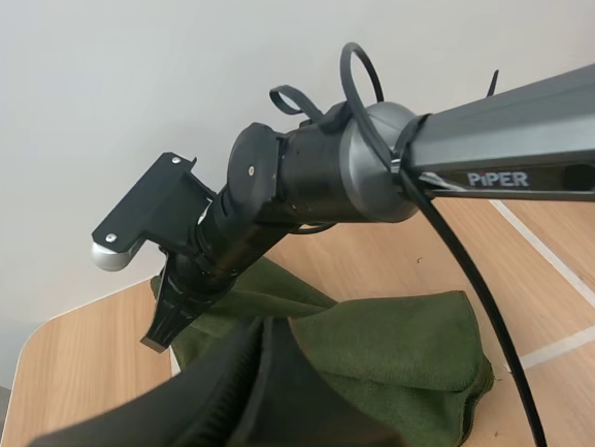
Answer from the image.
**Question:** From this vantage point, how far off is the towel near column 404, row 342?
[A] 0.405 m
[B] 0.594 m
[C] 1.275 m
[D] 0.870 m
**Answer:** A

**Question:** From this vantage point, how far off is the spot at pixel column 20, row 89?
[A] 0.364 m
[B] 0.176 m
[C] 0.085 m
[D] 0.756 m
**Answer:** A

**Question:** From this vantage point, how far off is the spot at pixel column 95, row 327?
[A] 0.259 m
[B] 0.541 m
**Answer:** B

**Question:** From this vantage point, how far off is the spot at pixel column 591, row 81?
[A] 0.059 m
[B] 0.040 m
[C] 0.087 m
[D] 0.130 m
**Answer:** D

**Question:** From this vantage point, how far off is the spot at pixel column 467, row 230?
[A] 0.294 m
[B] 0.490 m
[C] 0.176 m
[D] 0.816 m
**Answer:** B

